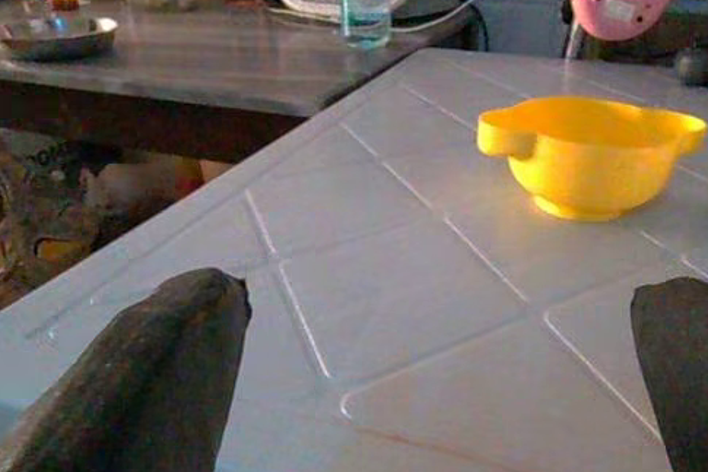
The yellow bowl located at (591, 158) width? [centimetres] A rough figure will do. around 11 centimeters
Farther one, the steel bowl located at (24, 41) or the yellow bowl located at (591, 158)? the steel bowl
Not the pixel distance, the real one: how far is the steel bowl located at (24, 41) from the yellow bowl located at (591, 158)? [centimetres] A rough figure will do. around 67 centimeters
